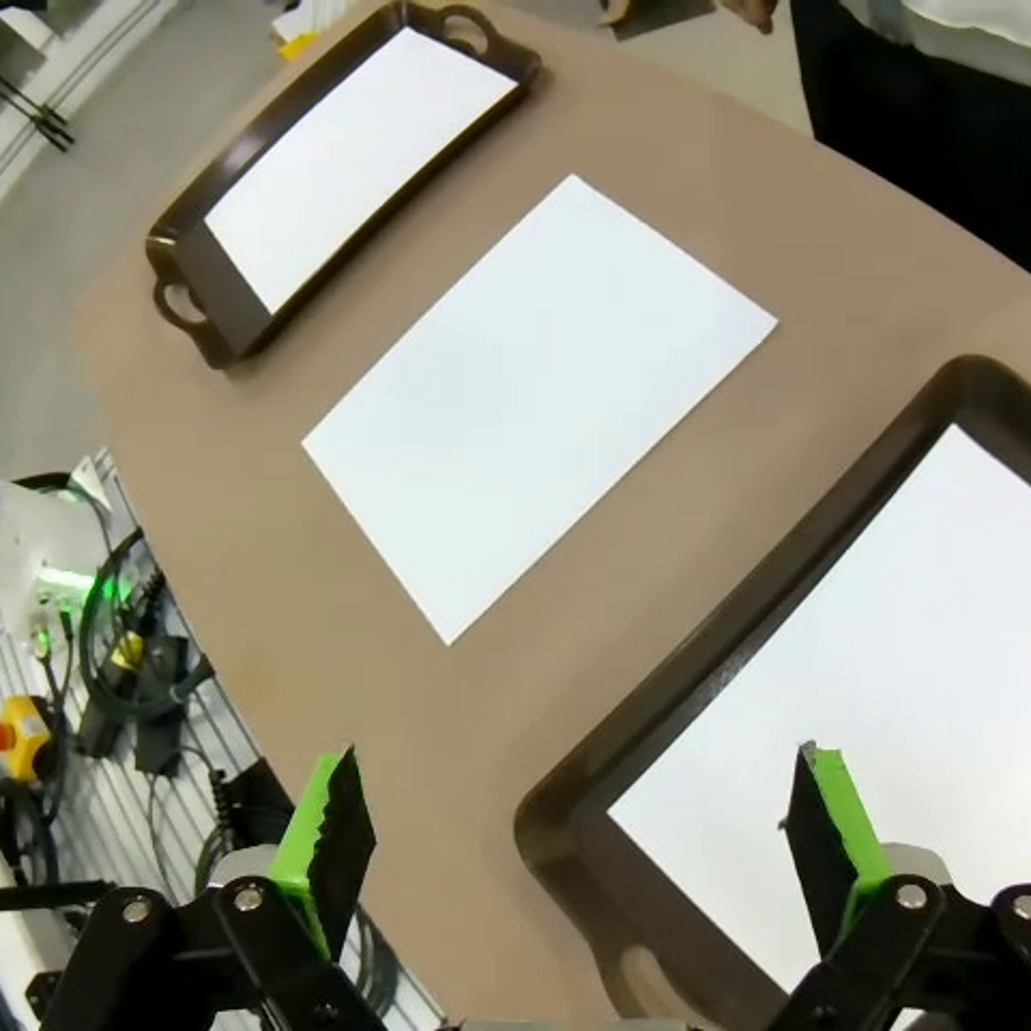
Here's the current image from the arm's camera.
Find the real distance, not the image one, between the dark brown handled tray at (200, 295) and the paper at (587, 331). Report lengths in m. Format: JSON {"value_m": 0.414}
